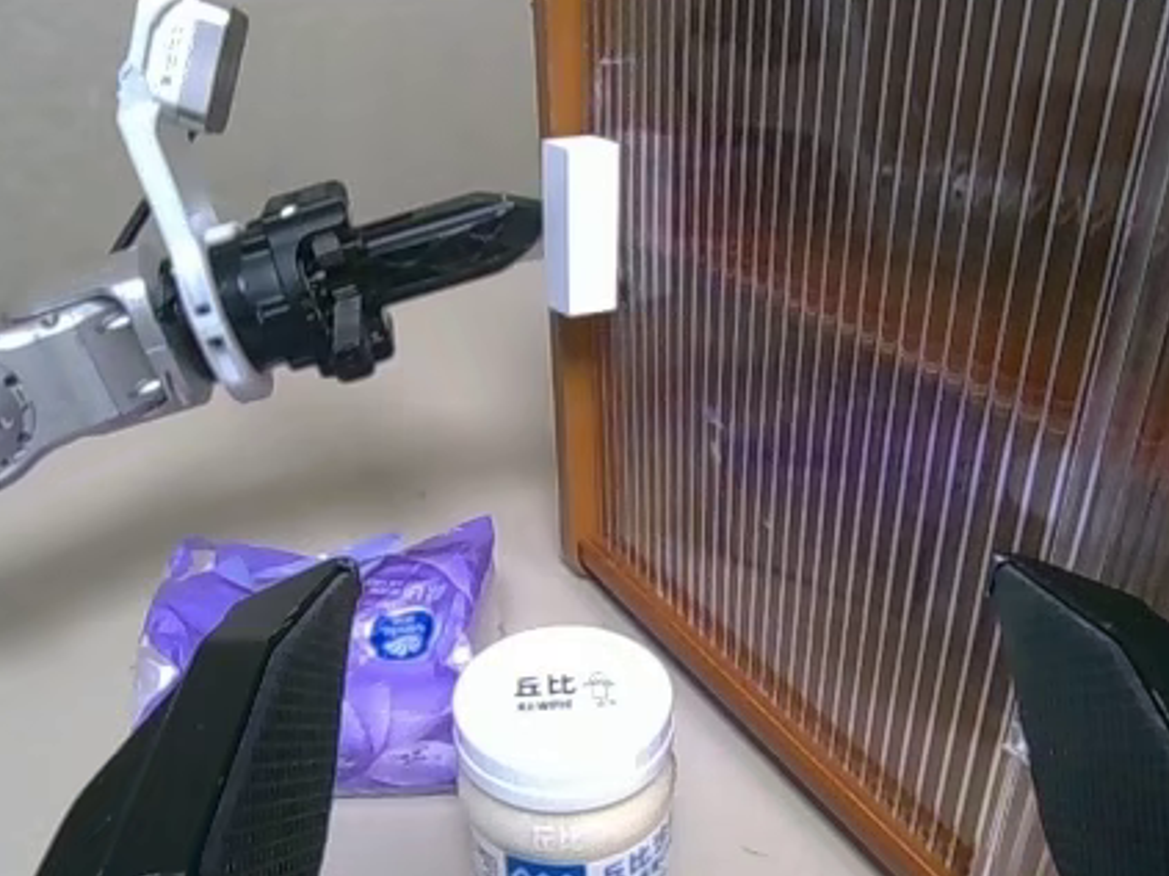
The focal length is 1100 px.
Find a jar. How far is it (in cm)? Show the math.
Pixel: (562, 706)
Endpoints: (468, 809), (670, 809)
Span in the image = 670 - 468 = 202 px
Actual span ≈ 4.5 cm
Distance = focal length · actual span / span in the image = 1100 · 4.5 / 202 = 24.5 cm
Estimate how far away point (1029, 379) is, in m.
0.210
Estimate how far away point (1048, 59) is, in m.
0.186
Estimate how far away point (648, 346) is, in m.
0.341
